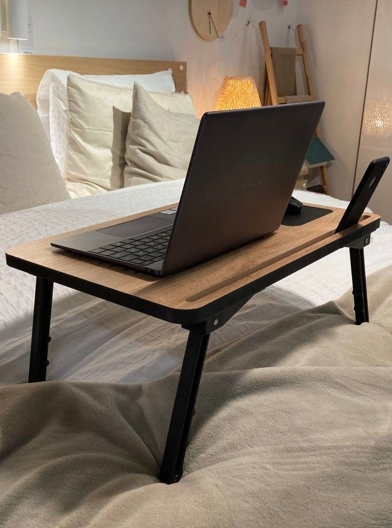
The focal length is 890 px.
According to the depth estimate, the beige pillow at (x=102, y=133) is 292 cm from the camera.
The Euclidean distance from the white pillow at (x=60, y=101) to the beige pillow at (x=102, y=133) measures 17 cm.
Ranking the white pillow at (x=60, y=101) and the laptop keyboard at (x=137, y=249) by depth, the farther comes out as the white pillow.
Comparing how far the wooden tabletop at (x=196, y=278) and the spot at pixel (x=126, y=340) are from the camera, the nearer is the wooden tabletop at (x=196, y=278).
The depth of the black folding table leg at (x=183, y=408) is 130 cm.
